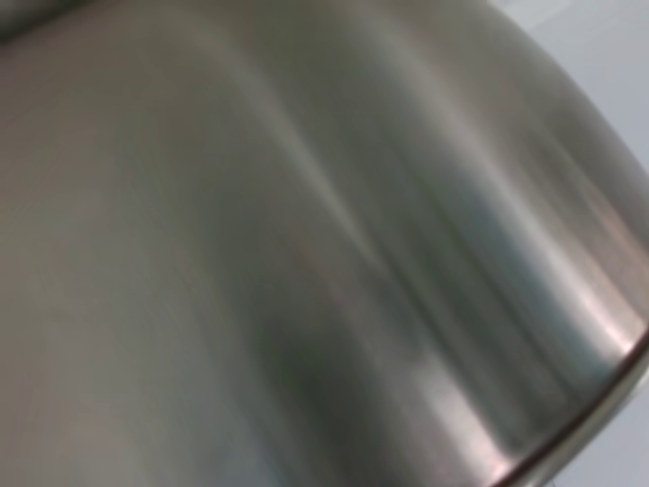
Q: What's the camera's distance to the point at <622, 105> (mm)? No need to be exact.
A: 663 millimeters
Q: Now find how far the point at <622, 105> is from the point at <606, 26>. Give it in mm. No need to be exact.
A: 83 millimeters
Q: If I'm looking through this camera, how far away is the point at <596, 82> (mm)? No need to be exact.
A: 671 millimeters
Q: How far from the point at <632, 79> is the point at <575, 67> (mm)? No need to be exact.
A: 60 millimeters
Q: Measure the straight-line distance from the point at <619, 70> to the point at <596, 82>. Give it in mm. No need to be exact.
A: 25 millimeters
Q: How far away from the viewer does the point at <575, 67> sit (mm)? No need to be exact.
A: 679 millimeters
Q: Report the depth value at the point at <606, 26>. Give it in mm. No need to be exact.
A: 652 millimeters
